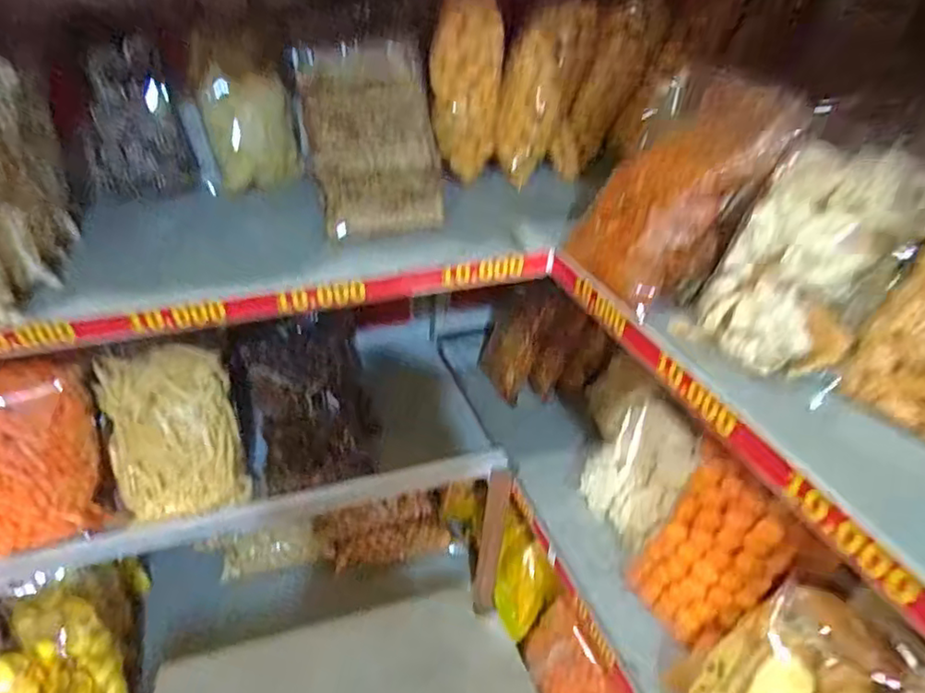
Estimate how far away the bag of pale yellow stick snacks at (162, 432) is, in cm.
80.4
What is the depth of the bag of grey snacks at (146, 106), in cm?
79.6
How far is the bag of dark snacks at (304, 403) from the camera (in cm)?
86.1
